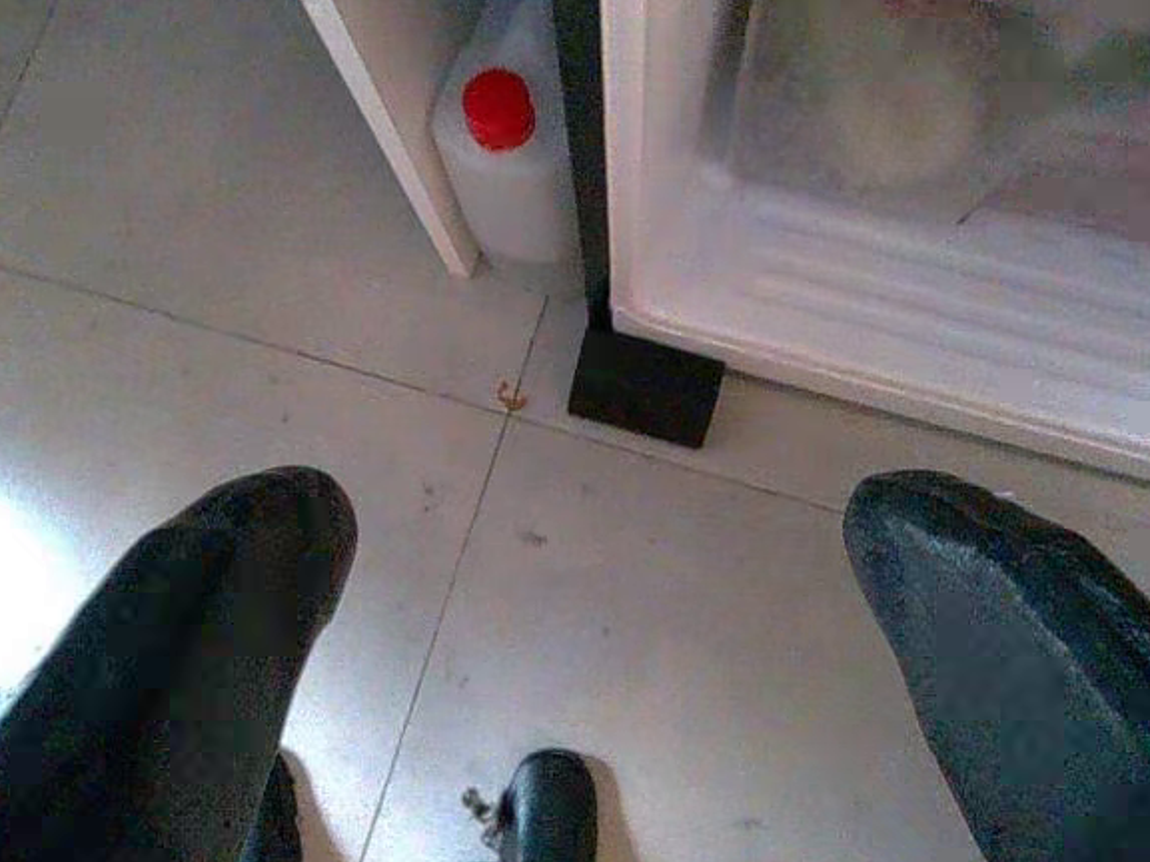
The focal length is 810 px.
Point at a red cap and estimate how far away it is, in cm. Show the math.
Location: (500, 134)
Endpoints: (486, 69), (510, 149)
Size in the image = sqrt((510 - 486)^2 + (149 - 69)^2) = 84 px
Real size ≈ 4.4 cm
Distance from the camera = focal length * real size / size in the image = 810 * 4.4 / 84 = 42.4 cm
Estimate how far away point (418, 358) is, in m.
0.650
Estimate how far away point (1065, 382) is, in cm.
51.3
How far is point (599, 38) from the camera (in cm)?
32.2
